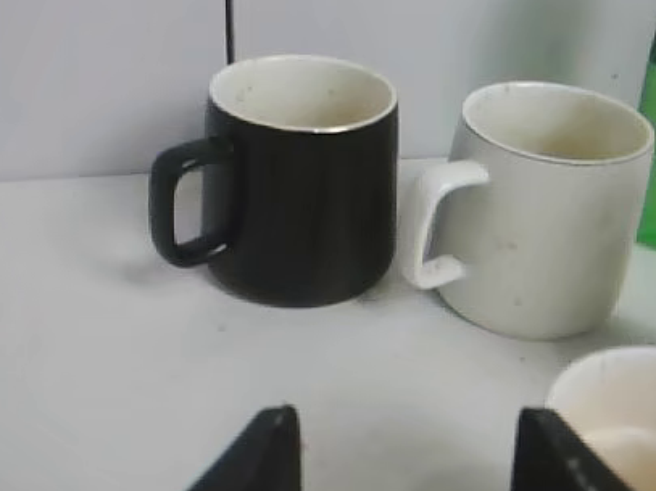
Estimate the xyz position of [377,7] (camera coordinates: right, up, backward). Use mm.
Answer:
(28, 131, -435)

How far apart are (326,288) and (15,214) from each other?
0.537 feet

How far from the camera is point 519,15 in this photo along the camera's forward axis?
45.6cm

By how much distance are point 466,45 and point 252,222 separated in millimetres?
200

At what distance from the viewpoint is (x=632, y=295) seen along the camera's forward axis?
1.223 ft

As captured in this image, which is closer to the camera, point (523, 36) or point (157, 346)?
point (157, 346)

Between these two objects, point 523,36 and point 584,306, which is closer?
point 584,306

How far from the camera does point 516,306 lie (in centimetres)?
33.2

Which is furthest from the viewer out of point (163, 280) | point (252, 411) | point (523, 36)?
point (523, 36)

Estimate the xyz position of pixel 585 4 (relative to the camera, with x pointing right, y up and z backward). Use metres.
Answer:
(0.152, 0.143, -0.461)

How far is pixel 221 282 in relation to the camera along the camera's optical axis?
14.26 inches

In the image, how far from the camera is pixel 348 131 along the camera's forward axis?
1.038 ft

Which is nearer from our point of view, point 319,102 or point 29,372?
point 29,372

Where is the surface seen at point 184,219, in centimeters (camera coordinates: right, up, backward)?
(-6.8, 1.2, -38.6)

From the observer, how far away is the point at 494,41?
18.16 inches

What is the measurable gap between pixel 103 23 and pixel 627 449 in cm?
31.8

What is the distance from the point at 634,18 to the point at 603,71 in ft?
0.12

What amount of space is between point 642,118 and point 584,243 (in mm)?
65

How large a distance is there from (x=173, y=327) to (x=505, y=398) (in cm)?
14.0

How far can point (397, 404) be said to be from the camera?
30.4cm

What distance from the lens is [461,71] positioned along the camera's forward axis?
1.535ft

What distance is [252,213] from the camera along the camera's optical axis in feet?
1.09

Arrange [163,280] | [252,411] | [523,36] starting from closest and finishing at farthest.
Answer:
[252,411]
[163,280]
[523,36]
